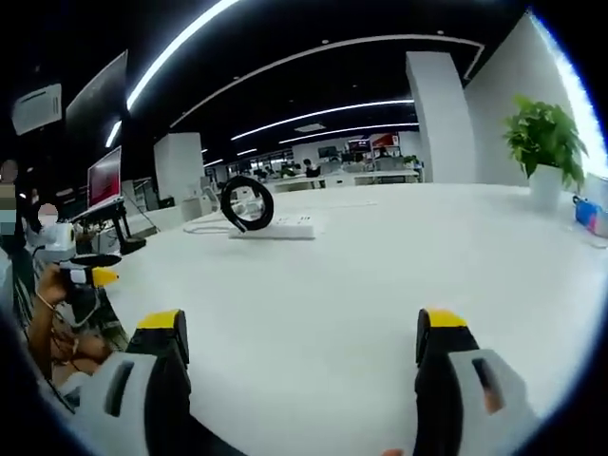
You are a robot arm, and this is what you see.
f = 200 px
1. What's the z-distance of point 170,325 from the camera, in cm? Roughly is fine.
8 cm
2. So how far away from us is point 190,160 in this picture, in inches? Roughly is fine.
167 in
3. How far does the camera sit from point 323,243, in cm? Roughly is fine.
31 cm
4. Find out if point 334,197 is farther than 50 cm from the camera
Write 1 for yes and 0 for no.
1
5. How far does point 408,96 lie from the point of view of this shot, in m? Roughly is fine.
3.16 m
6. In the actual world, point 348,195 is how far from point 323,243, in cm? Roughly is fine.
52 cm
